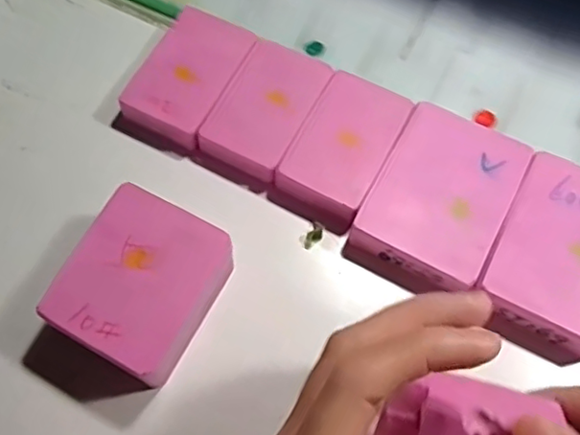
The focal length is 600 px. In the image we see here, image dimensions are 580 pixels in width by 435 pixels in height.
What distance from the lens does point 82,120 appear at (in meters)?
0.313

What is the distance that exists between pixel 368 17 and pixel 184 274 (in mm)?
185

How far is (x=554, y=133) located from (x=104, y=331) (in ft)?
0.773

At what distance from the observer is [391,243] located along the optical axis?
0.274 m

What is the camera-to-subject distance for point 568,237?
27.5 centimetres

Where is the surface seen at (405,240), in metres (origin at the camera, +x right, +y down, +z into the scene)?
(0.051, 0.011, 0.274)

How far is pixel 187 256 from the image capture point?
9.84 inches

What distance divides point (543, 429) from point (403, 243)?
0.340ft

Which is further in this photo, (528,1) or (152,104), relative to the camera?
(528,1)

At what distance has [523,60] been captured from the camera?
330 mm

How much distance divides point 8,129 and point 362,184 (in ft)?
0.614

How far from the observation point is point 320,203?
28.8cm

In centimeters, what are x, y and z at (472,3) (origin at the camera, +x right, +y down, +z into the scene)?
(10.1, -11.9, 34.5)

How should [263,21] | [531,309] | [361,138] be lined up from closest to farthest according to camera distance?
[531,309] → [361,138] → [263,21]

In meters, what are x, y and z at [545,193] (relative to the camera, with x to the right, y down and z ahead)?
(0.115, -0.011, 0.283)

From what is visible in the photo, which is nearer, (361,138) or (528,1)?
(361,138)

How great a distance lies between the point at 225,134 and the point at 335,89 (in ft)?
0.196

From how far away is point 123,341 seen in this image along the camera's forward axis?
0.772 feet

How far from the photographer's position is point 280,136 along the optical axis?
295mm

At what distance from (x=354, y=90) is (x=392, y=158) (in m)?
0.043

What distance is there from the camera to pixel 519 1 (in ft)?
1.144

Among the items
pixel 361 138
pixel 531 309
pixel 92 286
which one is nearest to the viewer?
pixel 92 286

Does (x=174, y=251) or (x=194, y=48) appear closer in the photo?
(x=174, y=251)
